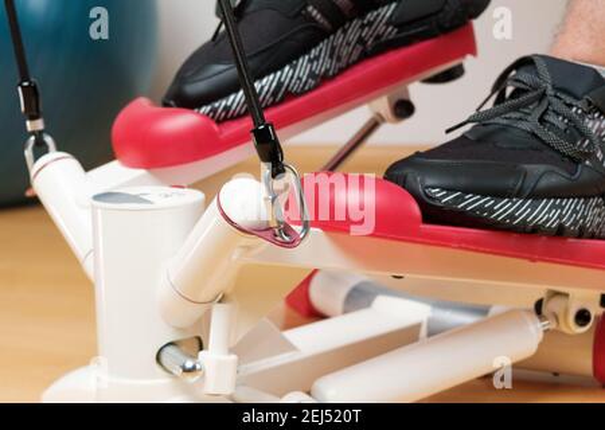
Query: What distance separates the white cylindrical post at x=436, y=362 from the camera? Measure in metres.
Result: About 1.16m
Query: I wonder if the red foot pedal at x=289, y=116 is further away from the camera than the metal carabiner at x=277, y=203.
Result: Yes
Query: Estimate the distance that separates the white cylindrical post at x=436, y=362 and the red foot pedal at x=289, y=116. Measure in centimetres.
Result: About 27cm
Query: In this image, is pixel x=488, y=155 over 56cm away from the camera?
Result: Yes
